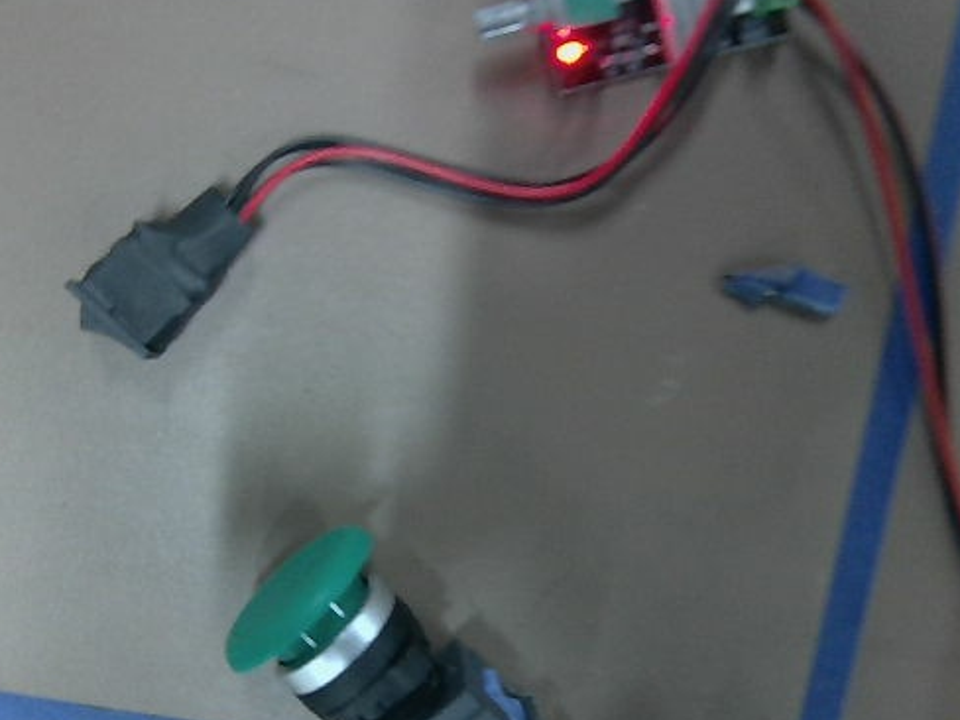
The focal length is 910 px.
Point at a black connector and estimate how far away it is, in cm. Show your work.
Location: (162, 270)
Edges: (100, 331), (234, 215)
Size in the image = sqrt((234 - 100)**2 + (331 - 215)**2) = 177 px
Physical size ~ 3.6 cm
Distance = focal length * physical size / size in the image = 910 * 3.6 / 177 = 18.5 cm
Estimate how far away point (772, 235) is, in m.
0.20
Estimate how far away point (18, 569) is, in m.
0.21
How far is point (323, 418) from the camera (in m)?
0.20
